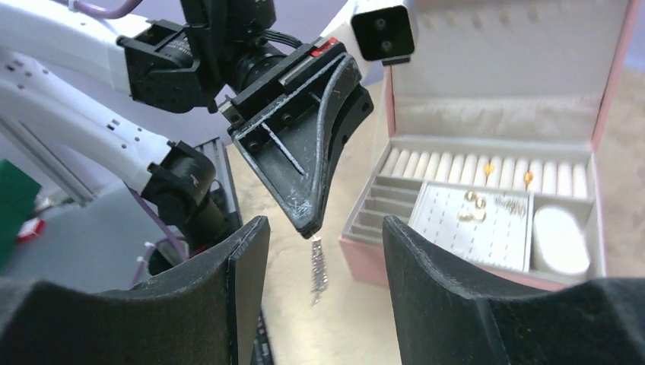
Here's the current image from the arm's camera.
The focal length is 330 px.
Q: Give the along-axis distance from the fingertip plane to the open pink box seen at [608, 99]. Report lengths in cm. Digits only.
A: 19.0
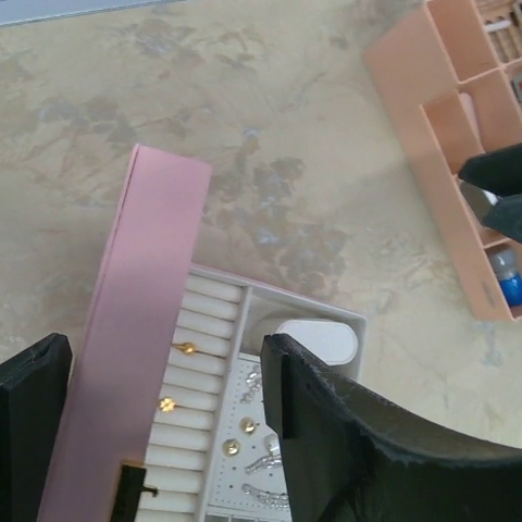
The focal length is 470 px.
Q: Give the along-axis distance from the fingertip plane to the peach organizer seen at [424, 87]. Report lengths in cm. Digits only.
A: 35.9
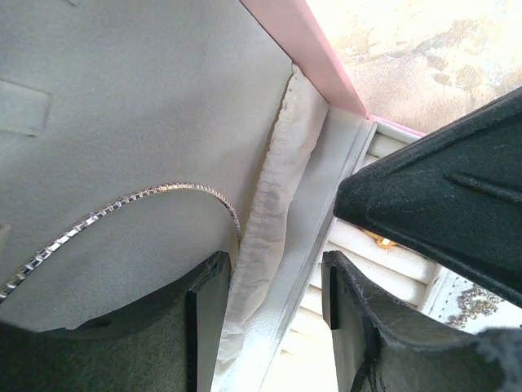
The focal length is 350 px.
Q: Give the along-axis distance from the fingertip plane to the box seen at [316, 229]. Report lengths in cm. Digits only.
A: 3.2
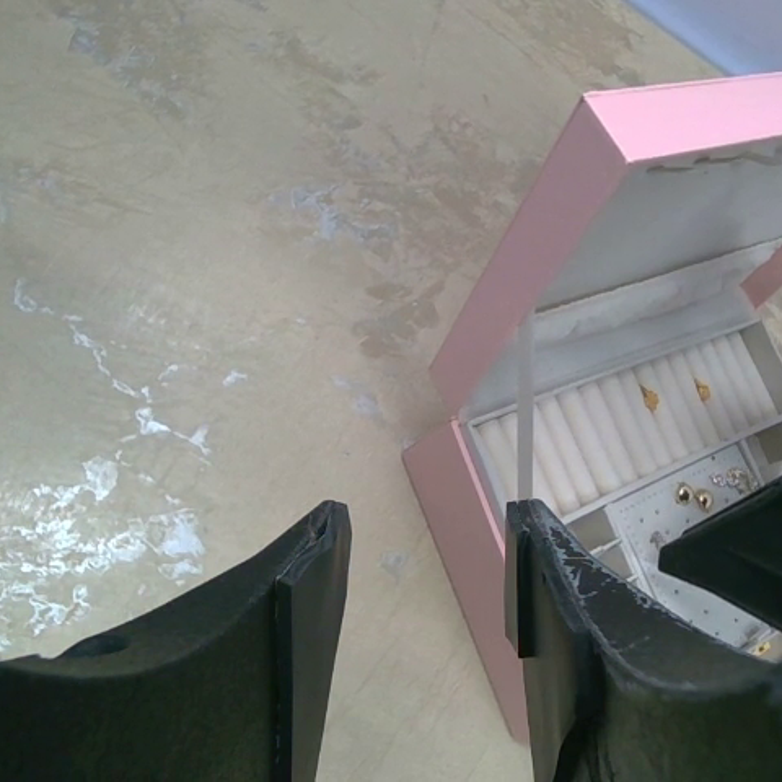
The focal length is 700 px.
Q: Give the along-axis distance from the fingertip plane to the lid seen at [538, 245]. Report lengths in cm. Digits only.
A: 12.1
